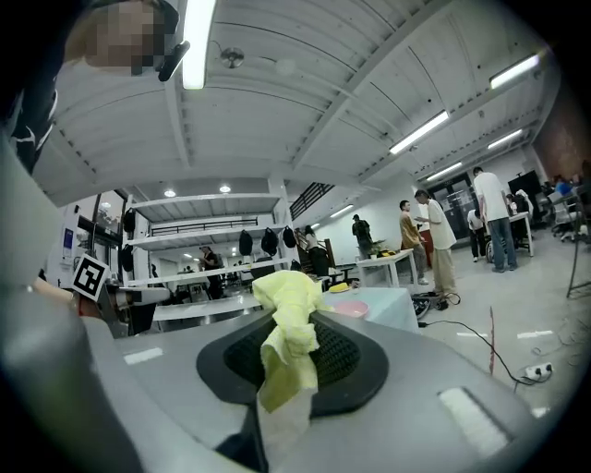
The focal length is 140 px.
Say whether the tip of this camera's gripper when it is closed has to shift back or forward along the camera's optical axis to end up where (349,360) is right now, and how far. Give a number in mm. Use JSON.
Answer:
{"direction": "back", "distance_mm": 51}

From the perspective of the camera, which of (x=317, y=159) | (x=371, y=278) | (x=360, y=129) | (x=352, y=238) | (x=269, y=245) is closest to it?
(x=269, y=245)

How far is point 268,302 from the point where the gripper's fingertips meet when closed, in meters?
0.015

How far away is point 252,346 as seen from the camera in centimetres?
6.6

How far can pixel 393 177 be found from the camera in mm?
3686

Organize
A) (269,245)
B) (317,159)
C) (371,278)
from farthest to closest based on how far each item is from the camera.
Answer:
(371,278), (317,159), (269,245)

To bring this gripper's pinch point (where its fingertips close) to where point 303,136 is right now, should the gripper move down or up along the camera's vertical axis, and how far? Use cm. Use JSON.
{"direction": "up", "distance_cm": 181.2}

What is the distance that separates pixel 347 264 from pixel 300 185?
370.0 cm

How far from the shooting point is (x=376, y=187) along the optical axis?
408.2 cm

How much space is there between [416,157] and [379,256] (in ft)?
10.611

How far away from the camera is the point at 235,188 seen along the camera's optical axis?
9.196 feet

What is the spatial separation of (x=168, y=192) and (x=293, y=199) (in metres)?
4.901

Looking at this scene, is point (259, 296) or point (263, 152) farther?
point (263, 152)

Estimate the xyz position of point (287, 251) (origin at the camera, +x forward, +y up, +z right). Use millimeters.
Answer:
(2140, -205, -118)

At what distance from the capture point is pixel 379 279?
3198mm

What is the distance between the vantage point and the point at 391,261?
1.519m

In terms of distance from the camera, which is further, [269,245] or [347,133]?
[347,133]

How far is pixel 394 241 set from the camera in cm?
380.6

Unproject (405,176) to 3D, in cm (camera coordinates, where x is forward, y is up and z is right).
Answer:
(337.4, 187.1, 335.4)

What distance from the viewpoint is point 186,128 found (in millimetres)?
1342

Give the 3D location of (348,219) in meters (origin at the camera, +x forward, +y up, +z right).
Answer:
(5.323, 0.761, 2.124)

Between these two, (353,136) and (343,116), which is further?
(353,136)

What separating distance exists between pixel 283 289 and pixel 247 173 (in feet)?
8.811

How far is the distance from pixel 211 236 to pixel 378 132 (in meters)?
3.321

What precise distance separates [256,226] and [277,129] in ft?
5.275

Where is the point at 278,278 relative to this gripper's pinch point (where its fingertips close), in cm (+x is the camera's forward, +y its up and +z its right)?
(0.5, 2.0, -0.7)

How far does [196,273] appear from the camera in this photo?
121.6cm
